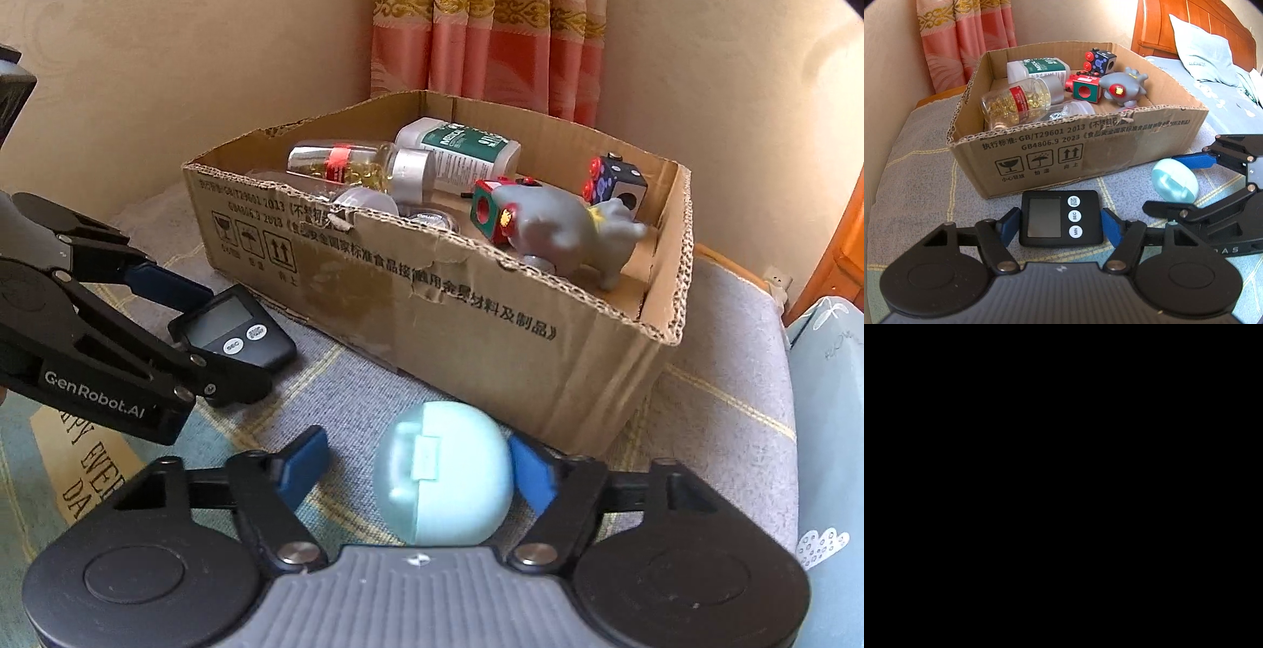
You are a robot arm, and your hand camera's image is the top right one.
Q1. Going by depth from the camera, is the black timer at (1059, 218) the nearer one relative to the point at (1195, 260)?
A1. nope

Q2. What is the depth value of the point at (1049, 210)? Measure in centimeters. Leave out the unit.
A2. 15.0

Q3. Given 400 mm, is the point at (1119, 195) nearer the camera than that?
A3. yep

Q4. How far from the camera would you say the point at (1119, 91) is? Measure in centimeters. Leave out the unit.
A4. 19.7

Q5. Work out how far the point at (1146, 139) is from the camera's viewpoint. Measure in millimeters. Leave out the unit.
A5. 159

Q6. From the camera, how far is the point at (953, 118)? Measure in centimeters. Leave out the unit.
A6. 12.6

